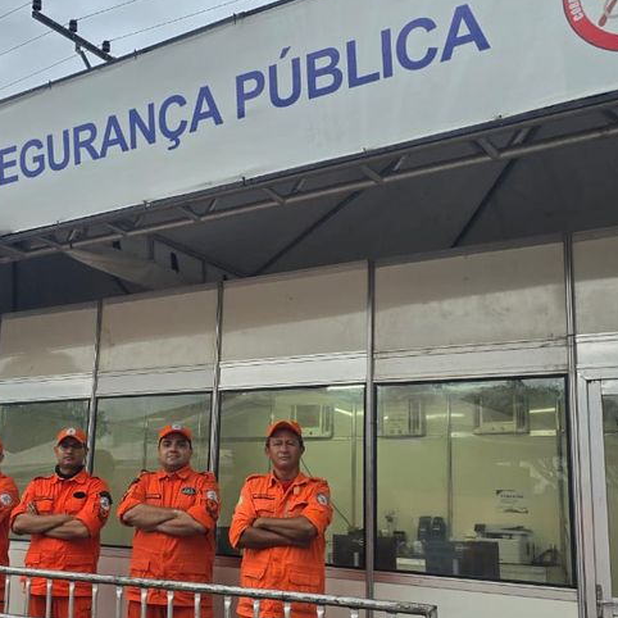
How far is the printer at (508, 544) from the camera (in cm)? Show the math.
Edge pixels: (475, 535), (533, 538)
Actual size ~ 30.2 cm
Size in the image = sqrt((533 - 475)**2 + (538 - 535)**2) = 58 px
Focal length ~ 800 px
Distance = focal length * actual size / size in the image = 800 * 30.2 / 58 = 416.6 cm
